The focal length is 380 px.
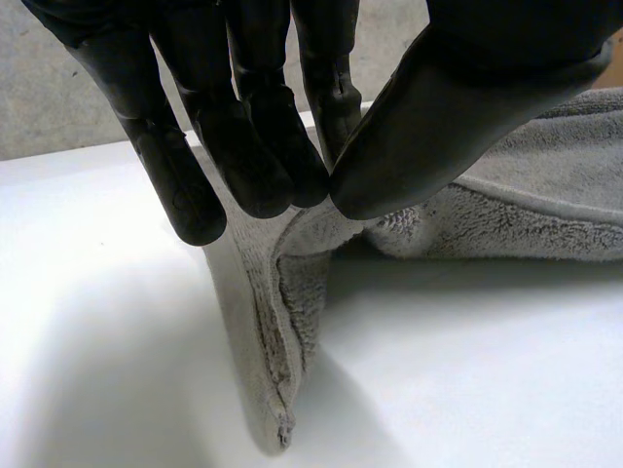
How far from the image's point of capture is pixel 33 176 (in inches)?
18.04

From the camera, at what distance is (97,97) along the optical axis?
0.550 meters

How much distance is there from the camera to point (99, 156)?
52.4cm

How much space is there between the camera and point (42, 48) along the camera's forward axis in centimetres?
49.9

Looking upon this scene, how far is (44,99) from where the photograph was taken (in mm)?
519

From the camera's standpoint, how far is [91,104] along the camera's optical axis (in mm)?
550

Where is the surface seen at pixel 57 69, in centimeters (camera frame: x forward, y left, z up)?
(51.5, 34.6, 22.8)

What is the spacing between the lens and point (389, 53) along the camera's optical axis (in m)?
0.790

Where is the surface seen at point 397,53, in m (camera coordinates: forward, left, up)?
(0.801, -0.179, 0.388)

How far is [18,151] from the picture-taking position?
1.722ft

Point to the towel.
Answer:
(546, 194)
